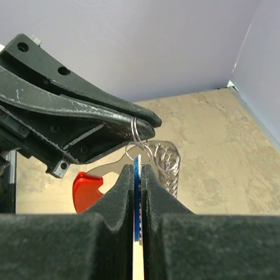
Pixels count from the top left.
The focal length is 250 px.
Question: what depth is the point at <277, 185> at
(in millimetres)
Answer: Estimated at 629 mm.

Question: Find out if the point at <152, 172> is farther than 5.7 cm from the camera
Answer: yes

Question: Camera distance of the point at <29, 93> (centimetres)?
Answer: Looks like 17.1 cm.

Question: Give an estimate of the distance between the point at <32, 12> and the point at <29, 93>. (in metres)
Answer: About 0.513 m apart.

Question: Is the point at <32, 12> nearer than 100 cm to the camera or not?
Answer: yes

